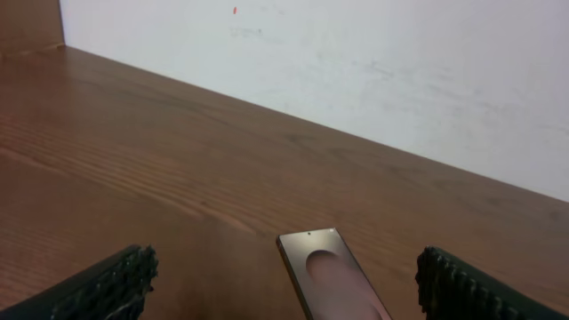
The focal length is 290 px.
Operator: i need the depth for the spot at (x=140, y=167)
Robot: I'd say 35.6 cm.
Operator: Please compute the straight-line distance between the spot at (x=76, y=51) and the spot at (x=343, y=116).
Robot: It comes to 57.6 cm.
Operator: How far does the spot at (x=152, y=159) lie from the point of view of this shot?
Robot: The spot at (x=152, y=159) sits about 37.4 cm away.
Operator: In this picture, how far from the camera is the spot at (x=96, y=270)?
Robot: Approximately 7.4 cm.
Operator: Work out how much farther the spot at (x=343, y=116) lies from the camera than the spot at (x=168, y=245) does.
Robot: Around 33.0 cm deeper.
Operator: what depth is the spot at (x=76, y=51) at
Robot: 59.9 cm from the camera.
